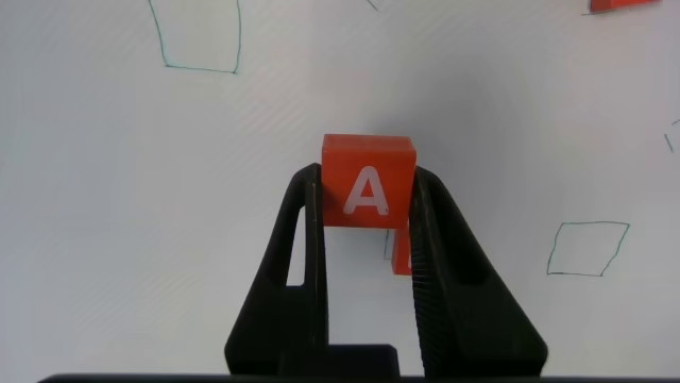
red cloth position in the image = not in frame
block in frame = true
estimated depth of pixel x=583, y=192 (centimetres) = 20.7
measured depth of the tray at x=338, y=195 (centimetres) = tray not visible
